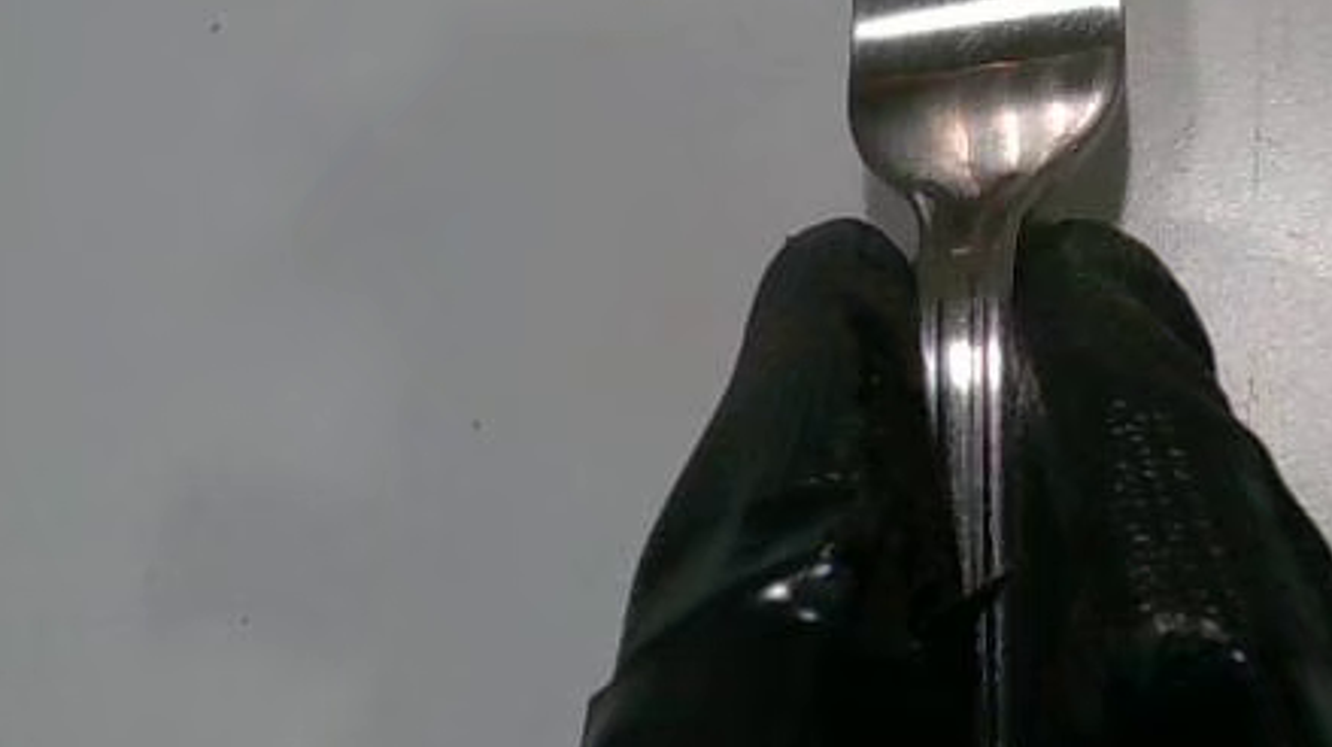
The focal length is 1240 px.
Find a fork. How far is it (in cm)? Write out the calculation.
Location: (984, 92)
Opposite edges: (851, 65), (1121, 54)
Apparent size = sqrt((1121 - 851)^2 + (65 - 54)^2) = 270 px
True size ≈ 2.4 cm
Depth = focal length * true size / apparent size = 1240 * 2.4 / 270 = 11.0 cm
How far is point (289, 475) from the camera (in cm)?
12.5
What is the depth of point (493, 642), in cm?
11.0
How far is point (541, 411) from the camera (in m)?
0.12
